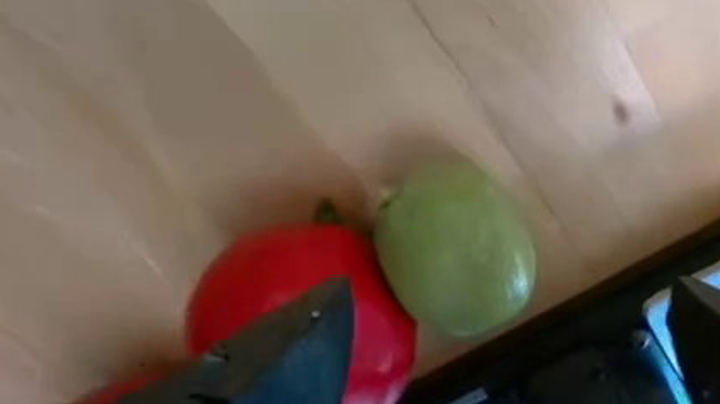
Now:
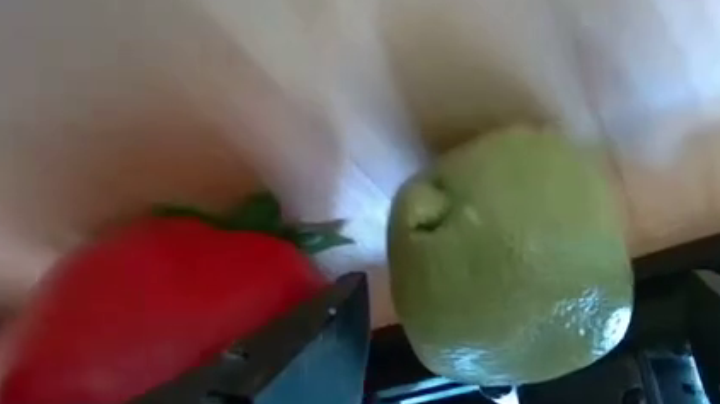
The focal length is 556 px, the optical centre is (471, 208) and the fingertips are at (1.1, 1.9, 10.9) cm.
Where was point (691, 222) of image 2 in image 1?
[622, 245]
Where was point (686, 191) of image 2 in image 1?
[603, 217]
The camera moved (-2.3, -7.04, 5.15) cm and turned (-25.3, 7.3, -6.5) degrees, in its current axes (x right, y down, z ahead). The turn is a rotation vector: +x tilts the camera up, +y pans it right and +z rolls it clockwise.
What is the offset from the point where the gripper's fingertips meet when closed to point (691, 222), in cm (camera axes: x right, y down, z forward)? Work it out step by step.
Match in image 1: (622, 245)
Lens distortion: small
Without the rotation = (622, 245) rotated by (25.3, -7.3, 6.5) degrees = (564, 6)
Disparity in y = 6 − 222 = -216 px
Pixels from centre = 6 − 208 = -202 px
Depth = (focal length × move down − pixels from centre × move ahead) ÷ disparity = (556 × (-7.04) − (-202) × 5.15) ÷ (-216) = (-3914.24 − (-1040.3)) ÷ (-216) = -2873.94 ÷ (-216) = 13.3 cm
Right of the camera = (x − centre x) × depth ÷ focal length = (691 − 471) × 13.3 ÷ 556 = 5.3 cm
Down from the camera = (y − centre y) × depth ÷ focal length = (222 − 208) × 13.3 ÷ 556 = 0.3 cm
Offset = (right, down, depth) − fingertips = (5.3, 0.3, 13.3) − (1.1, 1.9, 10.9) = (4.2, -1.6, 2.4) cm
Would the fingertips close on that exact spot? no
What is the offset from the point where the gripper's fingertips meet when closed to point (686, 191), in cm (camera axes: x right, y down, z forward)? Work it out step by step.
Match in image 1: (603, 217)
Lens distortion: small
Without the rotation = (603, 217) rotated by (25.3, -7.3, 6.5) degrees = (550, -28)
Disparity in y = -28 − 191 = -219 px
Pixels from centre = -28 − 208 = -236 px
Depth = (focal length × move down − pixels from centre × move ahead) ÷ disparity = (556 × (-7.04) − (-236) × 5.15) ÷ (-219) = (-3914.24 − (-1215.4)) ÷ (-219) = -2698.84 ÷ (-219) = 12.3 cm
Right of the camera = (x − centre x) × depth ÷ focal length = (686 − 471) × 12.3 ÷ 556 = 4.8 cm
Down from the camera = (y − centre y) × depth ÷ focal length = (191 − 208) × 12.3 ÷ 556 = -0.4 cm
Offset = (right, down, depth) − fingertips = (4.8, -0.4, 12.3) − (1.1, 1.9, 10.9) = (3.7, -2.3, 1.4) cm
Would the fingertips close on that exact spot? no
